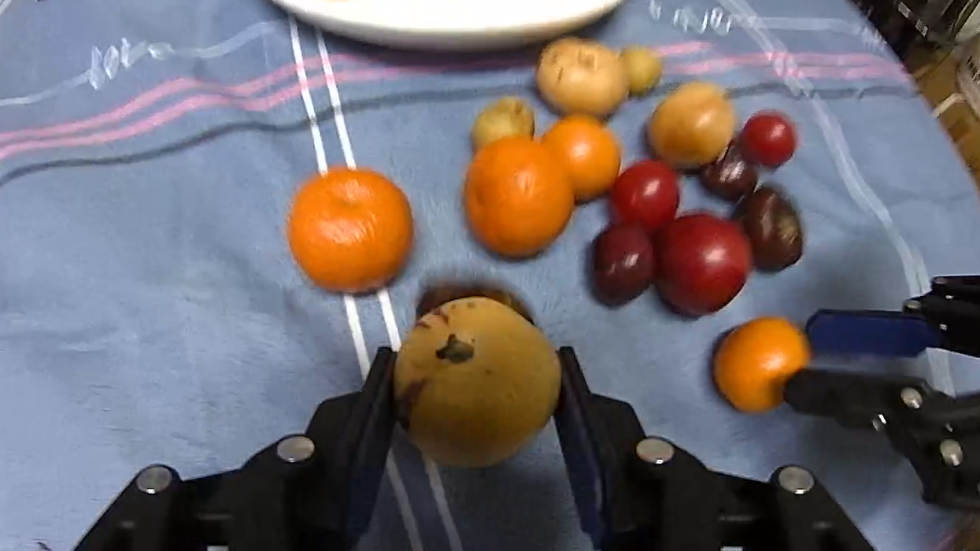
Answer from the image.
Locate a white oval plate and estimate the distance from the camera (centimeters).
(442, 31), 20cm
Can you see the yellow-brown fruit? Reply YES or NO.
YES
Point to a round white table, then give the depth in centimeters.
no round white table in this image
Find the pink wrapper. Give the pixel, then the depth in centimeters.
not visible
